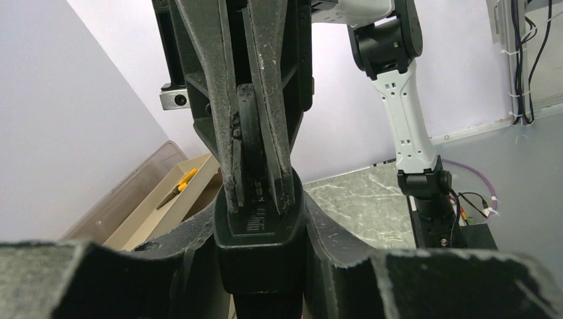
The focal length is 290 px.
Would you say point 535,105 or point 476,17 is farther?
point 535,105

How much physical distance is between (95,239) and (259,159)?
771mm

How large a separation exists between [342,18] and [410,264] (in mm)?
373

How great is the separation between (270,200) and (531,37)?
0.808 meters

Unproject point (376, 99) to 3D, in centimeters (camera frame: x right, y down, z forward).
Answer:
(26.4, -17.1, 78.8)

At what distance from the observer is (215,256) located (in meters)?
0.092

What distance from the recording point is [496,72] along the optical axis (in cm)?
69.3

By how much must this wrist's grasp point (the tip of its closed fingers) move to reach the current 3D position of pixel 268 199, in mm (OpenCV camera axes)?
(2, -5, -52)

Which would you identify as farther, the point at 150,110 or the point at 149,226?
the point at 150,110

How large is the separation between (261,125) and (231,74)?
0.72 inches

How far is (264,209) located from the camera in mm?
95

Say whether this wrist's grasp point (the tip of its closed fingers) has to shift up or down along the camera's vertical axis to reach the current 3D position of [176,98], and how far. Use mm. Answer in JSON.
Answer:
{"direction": "up", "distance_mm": 50}

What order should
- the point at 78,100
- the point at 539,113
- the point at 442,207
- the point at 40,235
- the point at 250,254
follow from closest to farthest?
the point at 250,254
the point at 442,207
the point at 40,235
the point at 539,113
the point at 78,100

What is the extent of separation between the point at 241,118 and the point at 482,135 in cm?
84.5

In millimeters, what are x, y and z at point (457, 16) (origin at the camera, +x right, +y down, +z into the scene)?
(404, -330, 647)

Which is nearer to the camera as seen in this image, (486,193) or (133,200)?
(486,193)

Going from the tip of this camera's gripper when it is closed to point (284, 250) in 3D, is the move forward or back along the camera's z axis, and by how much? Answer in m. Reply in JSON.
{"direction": "back", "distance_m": 0.068}

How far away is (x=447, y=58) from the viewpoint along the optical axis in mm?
699

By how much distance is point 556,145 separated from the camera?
61.1cm

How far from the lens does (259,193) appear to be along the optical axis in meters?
0.096

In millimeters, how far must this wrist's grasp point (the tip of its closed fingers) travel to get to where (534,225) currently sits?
574

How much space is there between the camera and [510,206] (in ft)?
1.782

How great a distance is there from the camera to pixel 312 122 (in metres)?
0.870

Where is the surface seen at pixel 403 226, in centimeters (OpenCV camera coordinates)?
(27.0, 14.2, 62.5)

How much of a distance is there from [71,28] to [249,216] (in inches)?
39.24

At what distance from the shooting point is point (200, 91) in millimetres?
130

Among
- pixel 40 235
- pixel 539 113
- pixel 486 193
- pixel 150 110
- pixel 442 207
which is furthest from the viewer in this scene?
pixel 150 110
